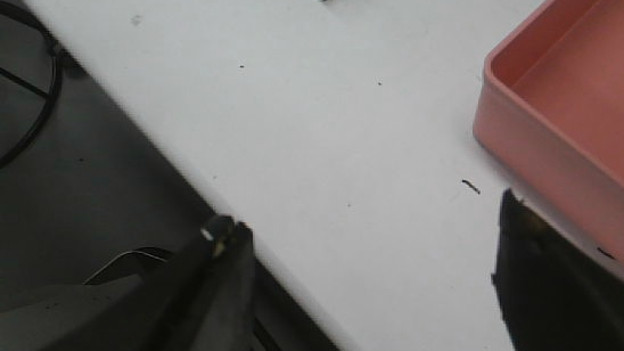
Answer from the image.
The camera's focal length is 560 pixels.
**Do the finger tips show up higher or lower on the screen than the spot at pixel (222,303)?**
Higher.

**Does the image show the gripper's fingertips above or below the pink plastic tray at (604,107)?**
Below.

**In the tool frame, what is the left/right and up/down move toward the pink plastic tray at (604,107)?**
Right by 17.2 centimeters, down by 7.9 centimeters.

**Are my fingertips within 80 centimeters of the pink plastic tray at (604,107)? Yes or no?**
Yes.

